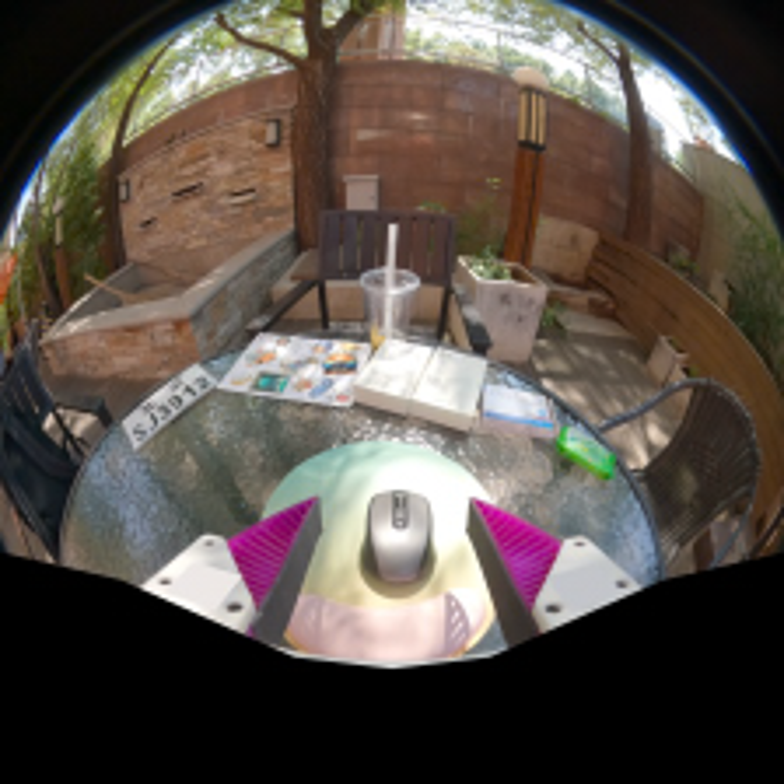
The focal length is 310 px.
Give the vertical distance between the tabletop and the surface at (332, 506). Approx. 0.0 inches.
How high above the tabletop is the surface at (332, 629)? Approx. 1.0 inches.
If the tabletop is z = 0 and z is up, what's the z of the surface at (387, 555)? Approx. 1.6 inches.
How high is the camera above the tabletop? Approx. 10.8 inches.
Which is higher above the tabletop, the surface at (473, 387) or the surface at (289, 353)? The surface at (473, 387).
